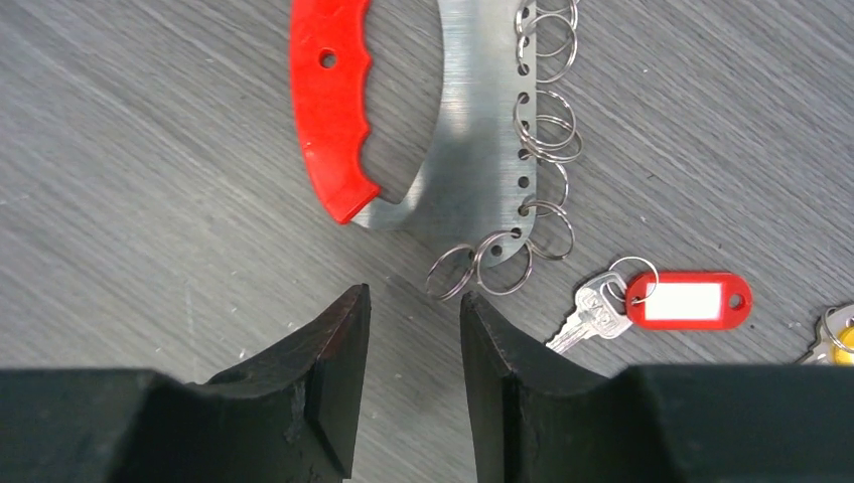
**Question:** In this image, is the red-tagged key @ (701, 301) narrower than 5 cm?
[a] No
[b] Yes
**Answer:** b

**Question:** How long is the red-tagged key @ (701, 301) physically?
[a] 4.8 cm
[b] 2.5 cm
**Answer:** a

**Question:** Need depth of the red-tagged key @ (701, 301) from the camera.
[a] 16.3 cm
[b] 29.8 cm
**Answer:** a

